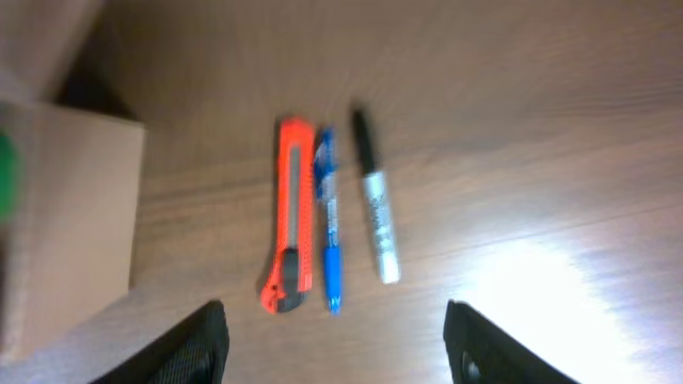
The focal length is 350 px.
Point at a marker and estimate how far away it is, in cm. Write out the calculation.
Location: (374, 175)
Endpoints: (361, 108), (392, 283)
Apparent size = √((392 − 361)² + (283 − 108)²) = 178 px
Actual size ≈ 13.8 cm
Distance = focal length × actual size ÷ apparent size = 350 × 13.8 ÷ 178 = 27.1 cm
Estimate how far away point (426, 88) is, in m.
0.26
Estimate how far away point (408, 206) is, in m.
0.27
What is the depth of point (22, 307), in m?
0.18
